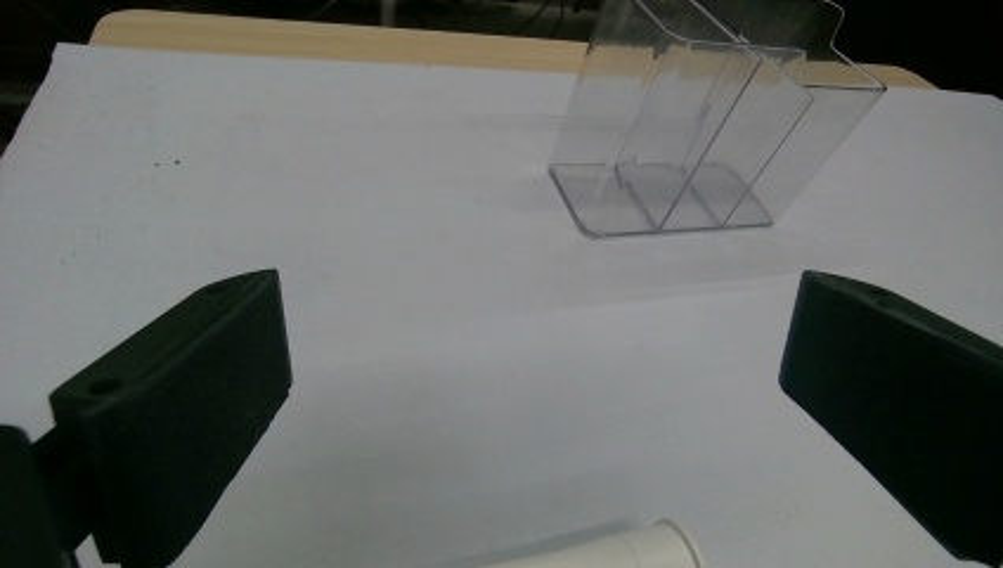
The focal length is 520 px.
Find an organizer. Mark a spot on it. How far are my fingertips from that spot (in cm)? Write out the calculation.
Where the fingertips would meet: pixel (545, 318), depth ≈ 11.4 cm
Organizer: pixel (722, 100), depth ≈ 22.2 cm
Forward = object depth - fingertip depth = 22.2 - 11.4 = 10.8 cm
Right of the fingertips ≈ 8.6 cm
Down from the fingertips ≈ -8.7 cm
Straight-line distance = √(forward² + right² + down²) = √(10.8² + 8.6² + (-8.7)²) = 16.3 cm
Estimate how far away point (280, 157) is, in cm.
25.6
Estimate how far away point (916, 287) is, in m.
0.28
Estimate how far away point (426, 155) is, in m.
0.28
